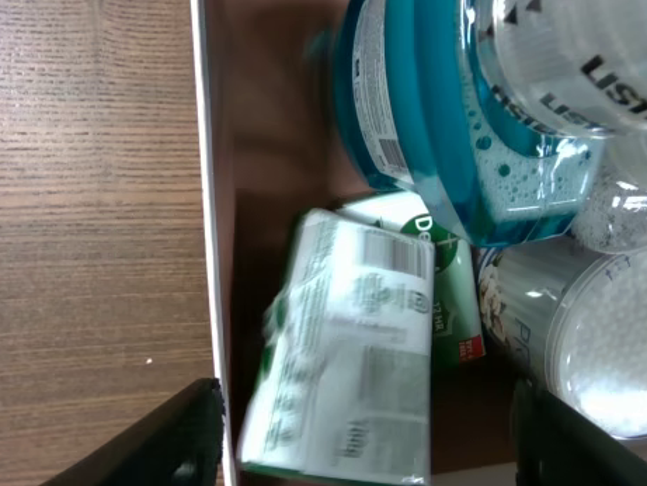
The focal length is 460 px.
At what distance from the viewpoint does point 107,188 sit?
20.3cm

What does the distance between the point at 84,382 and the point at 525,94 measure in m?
0.225

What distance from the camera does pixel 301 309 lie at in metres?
0.159

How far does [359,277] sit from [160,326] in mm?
107

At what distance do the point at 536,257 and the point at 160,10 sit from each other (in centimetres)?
18.1

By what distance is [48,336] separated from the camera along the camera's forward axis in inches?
8.43

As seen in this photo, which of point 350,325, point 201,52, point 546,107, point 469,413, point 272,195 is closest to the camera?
point 546,107

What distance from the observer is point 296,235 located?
174mm

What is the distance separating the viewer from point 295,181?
209mm

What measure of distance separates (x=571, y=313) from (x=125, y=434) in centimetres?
13.9

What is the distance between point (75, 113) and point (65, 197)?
0.035 m

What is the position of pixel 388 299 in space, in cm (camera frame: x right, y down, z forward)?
(2.3, 2.0, 16.1)

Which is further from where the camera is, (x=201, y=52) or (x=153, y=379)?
(x=153, y=379)

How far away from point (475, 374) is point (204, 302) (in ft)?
0.435

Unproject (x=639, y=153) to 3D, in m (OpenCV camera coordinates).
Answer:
(0.072, -0.020, 0.096)

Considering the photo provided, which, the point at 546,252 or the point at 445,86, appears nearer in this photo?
the point at 445,86

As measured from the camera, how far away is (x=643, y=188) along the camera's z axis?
10.9cm

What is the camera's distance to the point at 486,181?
81 millimetres

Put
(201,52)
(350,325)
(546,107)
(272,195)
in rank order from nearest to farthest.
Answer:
(546,107)
(201,52)
(350,325)
(272,195)

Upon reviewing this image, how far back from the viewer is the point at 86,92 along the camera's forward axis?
194 mm

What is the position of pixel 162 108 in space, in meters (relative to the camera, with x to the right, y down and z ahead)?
(-0.067, -0.056, 0.198)

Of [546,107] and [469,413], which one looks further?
[469,413]

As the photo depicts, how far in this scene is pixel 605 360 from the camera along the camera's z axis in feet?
0.512
